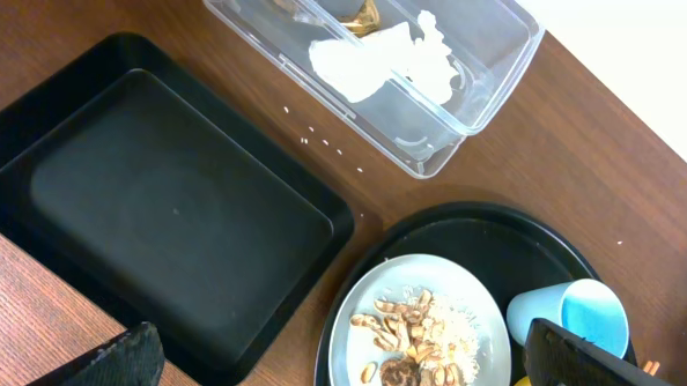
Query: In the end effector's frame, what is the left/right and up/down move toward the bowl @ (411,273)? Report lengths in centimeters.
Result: Aligning the claw with the bowl @ (411,273) in the end effector's frame takes 6.4 cm to the right and 14.9 cm down.
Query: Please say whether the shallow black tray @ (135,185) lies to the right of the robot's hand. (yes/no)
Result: no
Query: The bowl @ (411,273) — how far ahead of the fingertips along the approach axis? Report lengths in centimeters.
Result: The axial distance from the jaws to the bowl @ (411,273) is 23.5 cm.
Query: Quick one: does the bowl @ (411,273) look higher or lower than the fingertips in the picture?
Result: The bowl @ (411,273) is higher in the picture.
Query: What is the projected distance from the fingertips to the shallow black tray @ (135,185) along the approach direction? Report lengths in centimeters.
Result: Along the gripper's pointing direction, the shallow black tray @ (135,185) lies ahead of the fingertips by 23.4 cm.
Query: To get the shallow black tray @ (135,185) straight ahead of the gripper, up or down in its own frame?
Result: In the end effector's frame, pointing straight at the shallow black tray @ (135,185) requires the gripper to move down.
